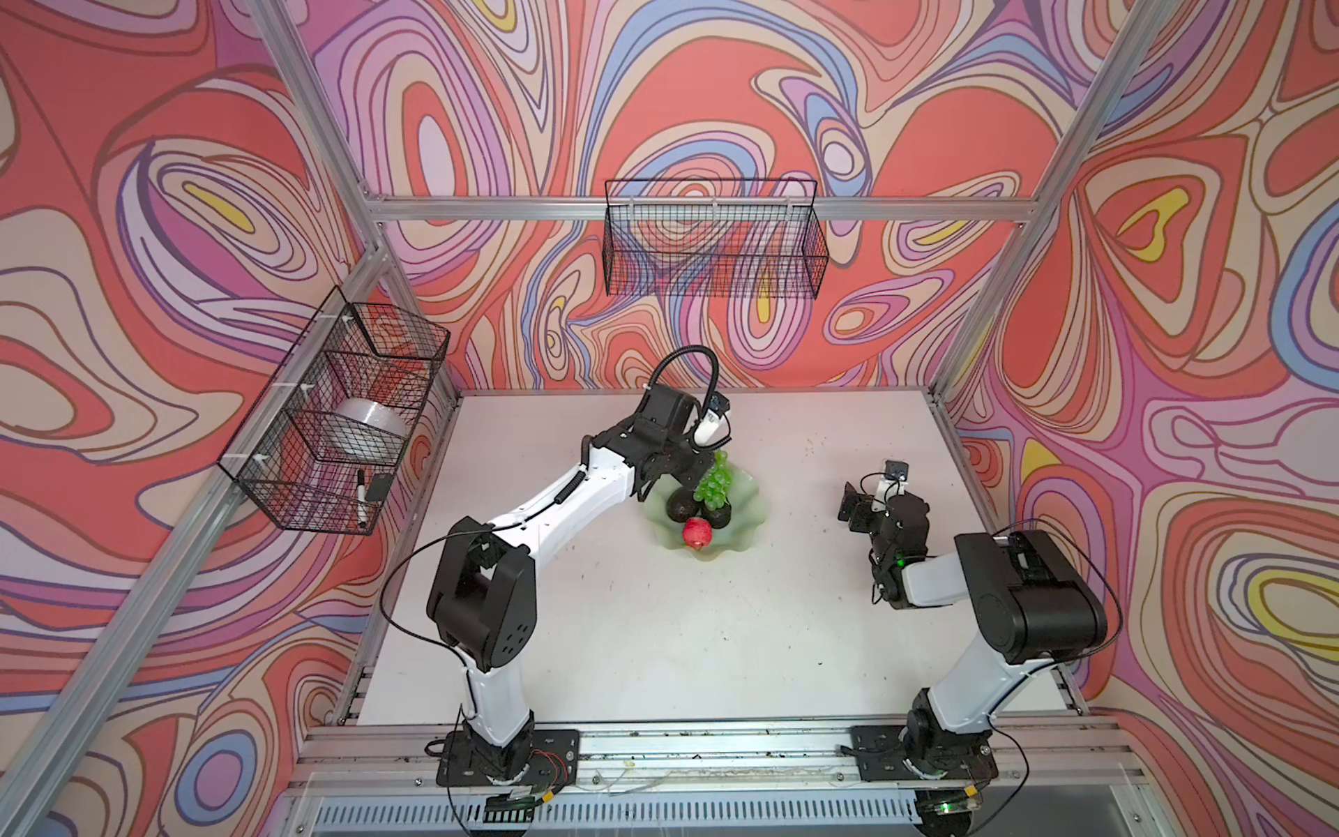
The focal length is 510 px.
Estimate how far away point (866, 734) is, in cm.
76.8
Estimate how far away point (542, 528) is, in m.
0.514
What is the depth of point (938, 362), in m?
1.237
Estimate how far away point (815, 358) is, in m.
1.226
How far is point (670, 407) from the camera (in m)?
0.677
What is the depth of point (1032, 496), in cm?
96.1
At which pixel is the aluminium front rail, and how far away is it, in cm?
(768, 764), 74.8 cm
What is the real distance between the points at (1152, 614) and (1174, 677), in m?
0.081
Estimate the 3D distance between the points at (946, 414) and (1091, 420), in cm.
44.6
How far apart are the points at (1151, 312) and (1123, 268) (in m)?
0.089
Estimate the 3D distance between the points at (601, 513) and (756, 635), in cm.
43.1
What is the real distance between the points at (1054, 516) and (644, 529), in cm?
73.7
